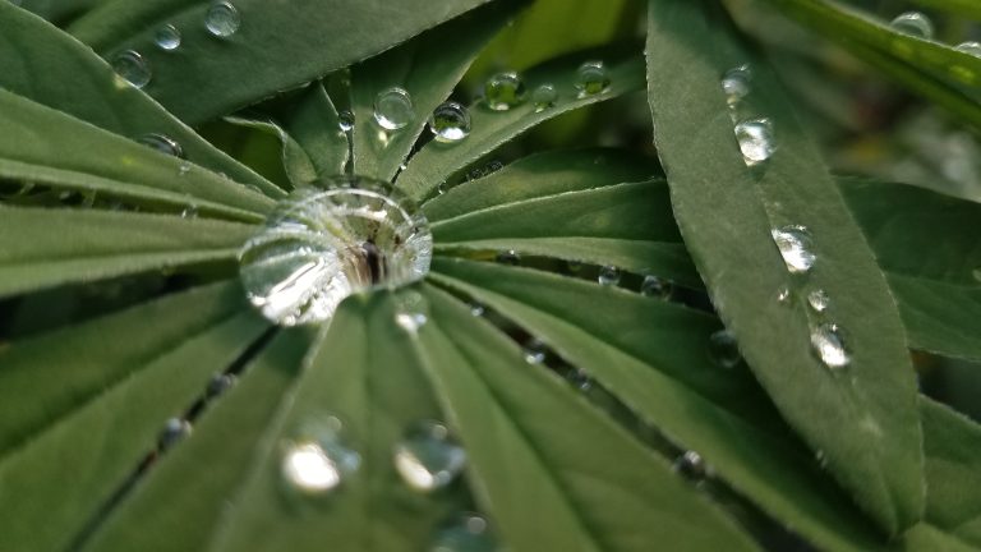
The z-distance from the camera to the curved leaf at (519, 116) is 7 centimeters.
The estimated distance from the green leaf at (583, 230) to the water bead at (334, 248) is 1 centimeter.
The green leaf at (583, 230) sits 6 centimeters from the camera.
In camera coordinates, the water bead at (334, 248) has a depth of 6 centimeters.
